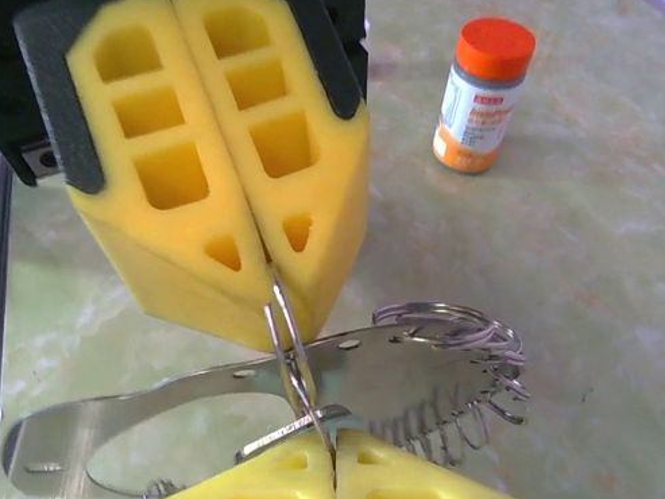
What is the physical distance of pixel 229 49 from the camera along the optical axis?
0.318 ft

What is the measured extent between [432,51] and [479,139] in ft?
0.618

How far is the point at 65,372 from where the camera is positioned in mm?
311

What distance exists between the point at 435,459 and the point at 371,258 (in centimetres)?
14.2

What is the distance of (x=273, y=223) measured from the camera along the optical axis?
0.083 metres

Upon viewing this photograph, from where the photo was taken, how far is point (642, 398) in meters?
0.317

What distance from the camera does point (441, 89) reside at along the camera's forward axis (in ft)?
1.655

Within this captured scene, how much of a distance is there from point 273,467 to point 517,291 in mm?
315

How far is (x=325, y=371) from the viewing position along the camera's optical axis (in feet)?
0.349

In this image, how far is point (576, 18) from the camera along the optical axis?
1.968 ft

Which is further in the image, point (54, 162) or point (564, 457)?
point (564, 457)

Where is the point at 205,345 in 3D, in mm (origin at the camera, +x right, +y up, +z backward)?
(-79, -60, -326)

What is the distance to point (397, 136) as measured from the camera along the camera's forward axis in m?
0.457

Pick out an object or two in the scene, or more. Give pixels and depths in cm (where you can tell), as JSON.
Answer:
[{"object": "flat polished metal strip", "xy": [145, 414]}, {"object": "coil spring", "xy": [475, 430], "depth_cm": 30.0}, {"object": "vial", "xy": [483, 97], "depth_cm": 37.0}]

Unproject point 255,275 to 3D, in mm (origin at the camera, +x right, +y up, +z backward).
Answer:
(-12, -4, -81)

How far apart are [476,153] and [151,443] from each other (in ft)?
1.005

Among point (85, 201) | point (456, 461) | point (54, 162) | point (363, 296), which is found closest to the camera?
point (85, 201)

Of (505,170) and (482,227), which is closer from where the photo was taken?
(482,227)
